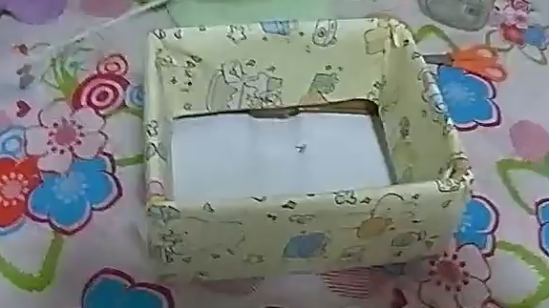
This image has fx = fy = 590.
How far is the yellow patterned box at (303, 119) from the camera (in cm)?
41.9
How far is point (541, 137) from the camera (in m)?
0.482
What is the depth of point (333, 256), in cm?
37.0
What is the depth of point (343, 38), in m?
0.424
